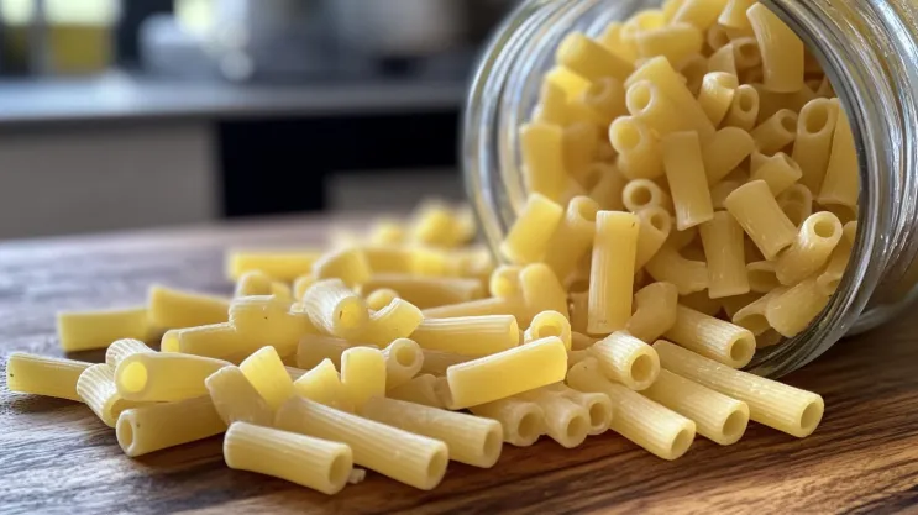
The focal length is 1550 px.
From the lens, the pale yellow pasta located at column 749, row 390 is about 325 mm away.
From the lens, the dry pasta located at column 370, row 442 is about 302 mm away.
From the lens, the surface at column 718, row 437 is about 316 mm away.
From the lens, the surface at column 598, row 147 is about 392 mm away.
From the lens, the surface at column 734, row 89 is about 354 mm away.
